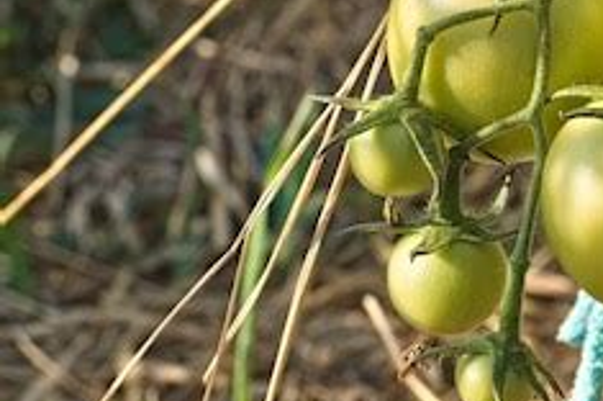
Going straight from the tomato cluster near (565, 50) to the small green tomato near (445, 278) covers 6.8 cm.
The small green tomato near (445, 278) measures 3.0 cm across.
